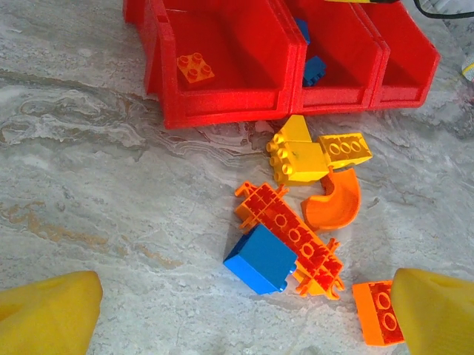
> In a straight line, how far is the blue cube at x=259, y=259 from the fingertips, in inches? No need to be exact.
I'd put it at 4 in.
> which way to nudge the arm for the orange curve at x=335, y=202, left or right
The answer is right.
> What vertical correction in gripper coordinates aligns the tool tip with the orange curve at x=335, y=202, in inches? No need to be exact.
The gripper should go 3 in down.
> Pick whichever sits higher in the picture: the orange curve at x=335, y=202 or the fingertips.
The orange curve at x=335, y=202 is higher in the picture.
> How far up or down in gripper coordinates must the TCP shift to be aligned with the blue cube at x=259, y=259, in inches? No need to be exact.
Shift 3 in down.
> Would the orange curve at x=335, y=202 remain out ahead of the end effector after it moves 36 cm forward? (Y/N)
N
